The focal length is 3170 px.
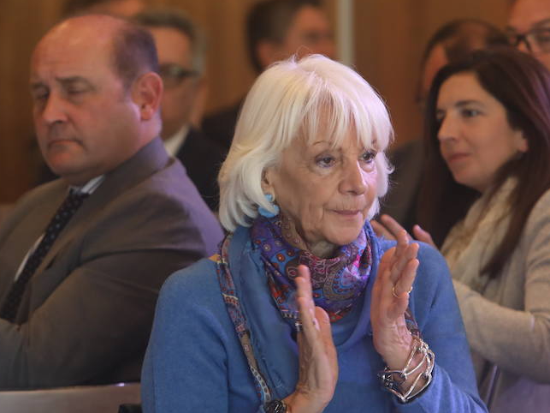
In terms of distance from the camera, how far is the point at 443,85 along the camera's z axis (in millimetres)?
7688

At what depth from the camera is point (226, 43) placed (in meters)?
15.4

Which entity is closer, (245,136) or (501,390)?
(245,136)

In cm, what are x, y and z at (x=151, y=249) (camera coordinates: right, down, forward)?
(-25, 9, 647)

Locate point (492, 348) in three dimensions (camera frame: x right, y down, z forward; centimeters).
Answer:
(47, 30, 679)

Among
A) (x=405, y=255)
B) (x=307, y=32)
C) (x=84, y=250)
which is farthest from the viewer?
(x=307, y=32)

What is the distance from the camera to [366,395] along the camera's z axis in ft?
16.7

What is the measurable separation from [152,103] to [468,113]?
79cm

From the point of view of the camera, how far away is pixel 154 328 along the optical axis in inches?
202

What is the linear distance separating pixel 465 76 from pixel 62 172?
3.63 ft

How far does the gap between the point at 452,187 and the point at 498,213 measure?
64 centimetres

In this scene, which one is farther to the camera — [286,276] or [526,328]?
[526,328]

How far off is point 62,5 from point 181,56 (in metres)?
2.72

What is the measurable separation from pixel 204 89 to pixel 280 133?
898 cm

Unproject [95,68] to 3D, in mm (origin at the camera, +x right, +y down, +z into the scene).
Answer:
(-397, -305, 7011)

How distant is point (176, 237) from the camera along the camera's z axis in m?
6.55

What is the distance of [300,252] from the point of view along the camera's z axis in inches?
203

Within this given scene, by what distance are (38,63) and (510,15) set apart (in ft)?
9.53

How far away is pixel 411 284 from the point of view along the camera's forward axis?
482 cm

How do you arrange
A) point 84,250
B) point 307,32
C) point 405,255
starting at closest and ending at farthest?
1. point 405,255
2. point 84,250
3. point 307,32

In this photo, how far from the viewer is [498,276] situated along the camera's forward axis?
717 cm

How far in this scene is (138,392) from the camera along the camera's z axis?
5706 millimetres

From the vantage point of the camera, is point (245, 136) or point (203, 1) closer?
point (245, 136)
